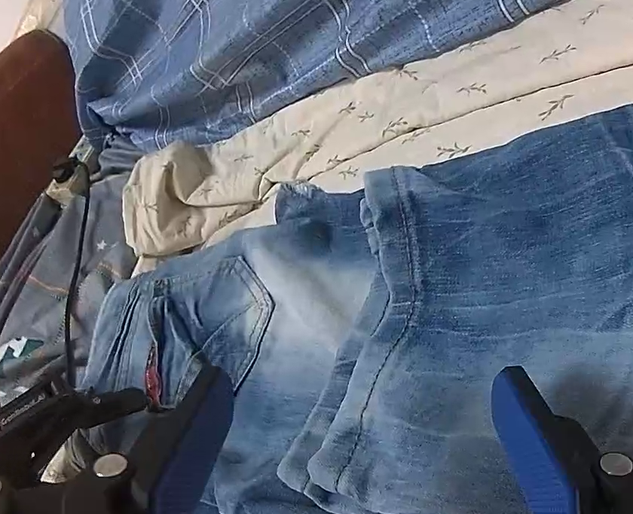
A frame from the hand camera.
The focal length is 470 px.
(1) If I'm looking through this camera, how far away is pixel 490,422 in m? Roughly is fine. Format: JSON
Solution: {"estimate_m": 0.15}
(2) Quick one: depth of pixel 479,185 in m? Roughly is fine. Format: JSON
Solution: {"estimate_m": 0.19}
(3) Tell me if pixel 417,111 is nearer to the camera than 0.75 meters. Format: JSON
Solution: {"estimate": true}
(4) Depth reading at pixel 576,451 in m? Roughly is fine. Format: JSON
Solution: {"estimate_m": 0.07}
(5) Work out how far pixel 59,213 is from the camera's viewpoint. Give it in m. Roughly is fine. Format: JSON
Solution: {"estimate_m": 0.65}
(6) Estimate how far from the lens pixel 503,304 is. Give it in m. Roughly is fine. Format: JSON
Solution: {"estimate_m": 0.17}
